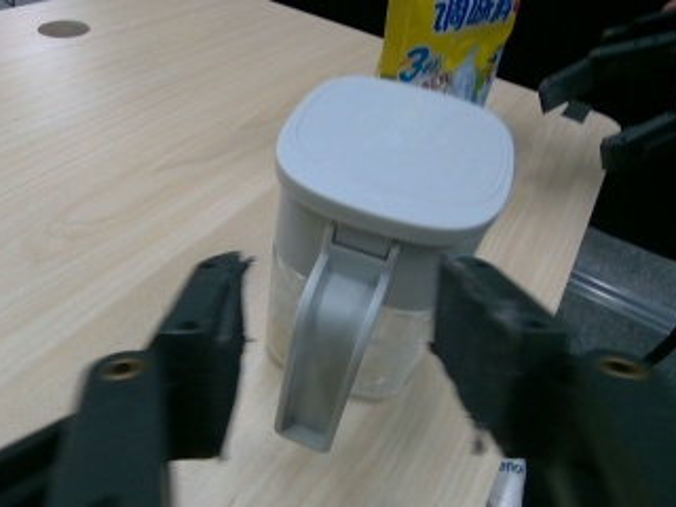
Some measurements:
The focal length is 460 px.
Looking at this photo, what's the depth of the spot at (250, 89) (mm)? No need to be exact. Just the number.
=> 420
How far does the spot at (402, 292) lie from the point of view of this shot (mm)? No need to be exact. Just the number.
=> 155
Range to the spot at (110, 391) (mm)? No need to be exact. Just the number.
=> 62
